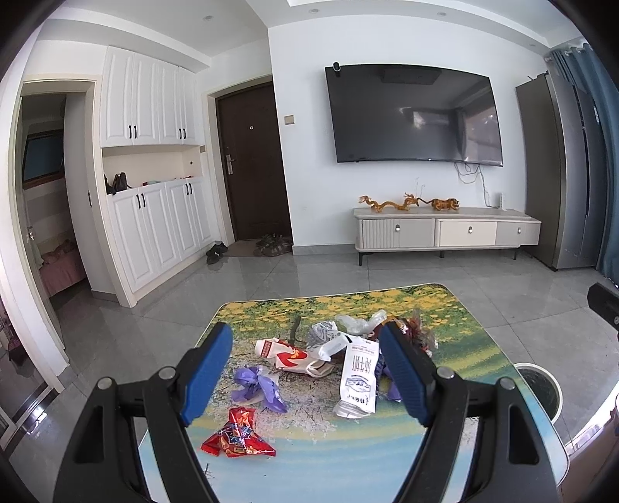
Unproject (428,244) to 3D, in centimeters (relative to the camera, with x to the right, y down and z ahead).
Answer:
(95.7, -12.9, 168.1)

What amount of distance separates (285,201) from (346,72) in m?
1.598

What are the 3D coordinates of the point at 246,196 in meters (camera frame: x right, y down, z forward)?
(-0.742, -0.797, 2.801)

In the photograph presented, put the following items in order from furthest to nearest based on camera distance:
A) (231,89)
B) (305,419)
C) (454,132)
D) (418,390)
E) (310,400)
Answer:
(231,89)
(454,132)
(310,400)
(305,419)
(418,390)

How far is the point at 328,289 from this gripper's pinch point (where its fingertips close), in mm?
1456

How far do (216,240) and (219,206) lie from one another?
43.2 centimetres

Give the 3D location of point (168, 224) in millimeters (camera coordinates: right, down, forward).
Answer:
(-1342, -353, 2012)

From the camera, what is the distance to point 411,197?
1748 millimetres

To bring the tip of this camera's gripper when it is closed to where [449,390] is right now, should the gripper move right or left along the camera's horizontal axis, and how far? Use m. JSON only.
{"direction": "right", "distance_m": 0.048}

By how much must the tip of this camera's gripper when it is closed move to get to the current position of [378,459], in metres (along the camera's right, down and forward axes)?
(0.086, 0.199, 0.067)

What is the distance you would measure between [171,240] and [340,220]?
1633 mm

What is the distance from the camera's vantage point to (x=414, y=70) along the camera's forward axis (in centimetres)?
136.3

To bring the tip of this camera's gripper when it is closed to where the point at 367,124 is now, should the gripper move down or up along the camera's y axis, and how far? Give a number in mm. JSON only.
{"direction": "up", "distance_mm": 1132}

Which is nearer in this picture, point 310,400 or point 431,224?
point 310,400

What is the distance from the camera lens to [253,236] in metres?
2.963

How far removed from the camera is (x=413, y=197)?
5.740ft

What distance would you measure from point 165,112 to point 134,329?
6.832 feet

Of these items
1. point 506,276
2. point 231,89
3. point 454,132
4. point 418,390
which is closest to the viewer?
point 418,390

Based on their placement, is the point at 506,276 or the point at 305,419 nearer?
the point at 305,419

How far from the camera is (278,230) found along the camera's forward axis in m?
2.848

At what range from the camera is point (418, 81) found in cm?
140.2

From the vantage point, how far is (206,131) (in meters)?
2.390

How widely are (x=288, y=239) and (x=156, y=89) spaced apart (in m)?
2.177

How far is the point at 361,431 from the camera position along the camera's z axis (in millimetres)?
241

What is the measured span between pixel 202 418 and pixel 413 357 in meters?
0.337

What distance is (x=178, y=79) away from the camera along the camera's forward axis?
72.07 inches

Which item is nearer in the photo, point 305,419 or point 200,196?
point 305,419
